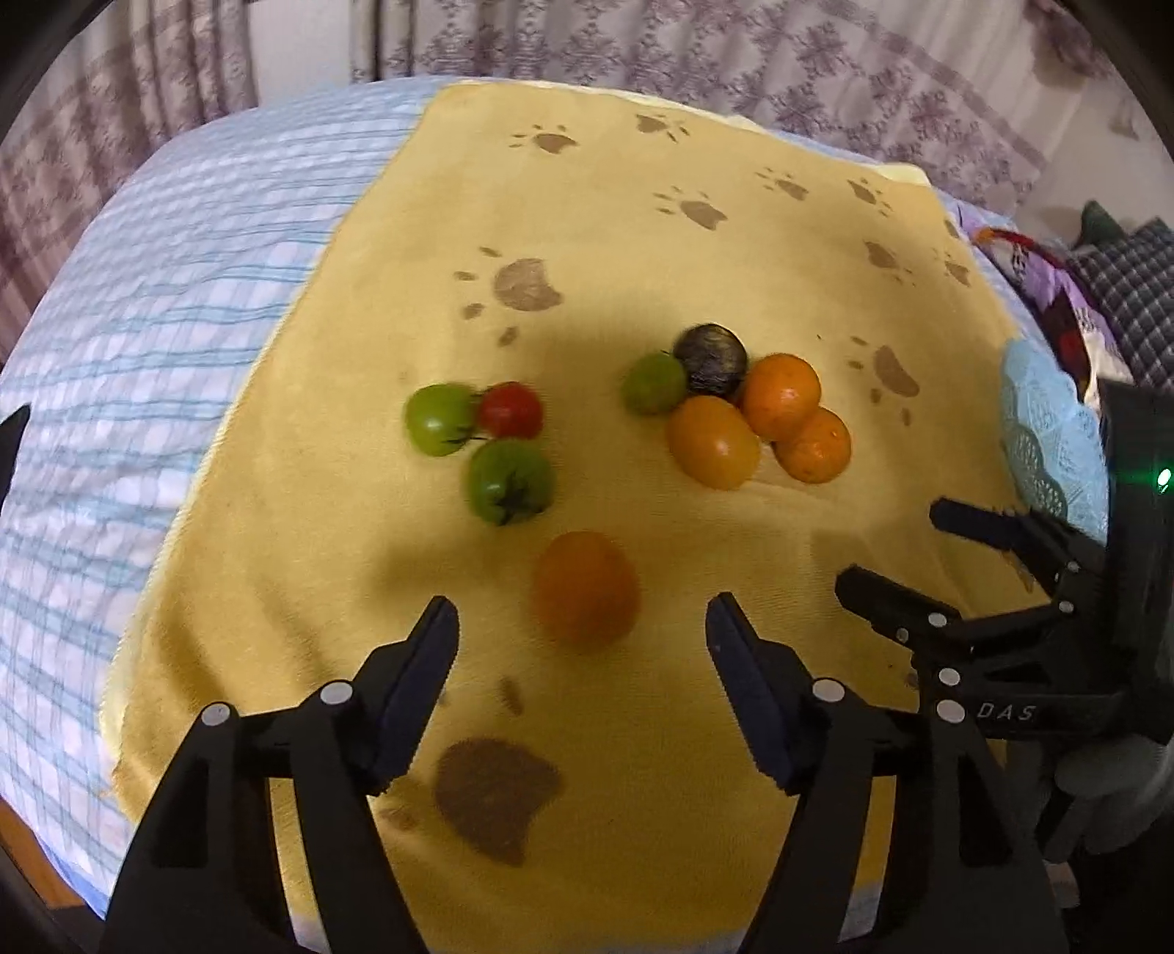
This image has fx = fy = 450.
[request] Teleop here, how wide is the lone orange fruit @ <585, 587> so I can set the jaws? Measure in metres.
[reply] 0.037 m
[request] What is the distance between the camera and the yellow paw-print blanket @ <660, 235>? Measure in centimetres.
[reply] 27.2 cm
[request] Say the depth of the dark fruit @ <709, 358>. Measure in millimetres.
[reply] 210 mm
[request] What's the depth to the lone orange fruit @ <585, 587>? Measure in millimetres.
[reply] 140 mm
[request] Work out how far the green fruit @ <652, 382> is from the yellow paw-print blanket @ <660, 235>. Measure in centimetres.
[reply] 14.7 cm
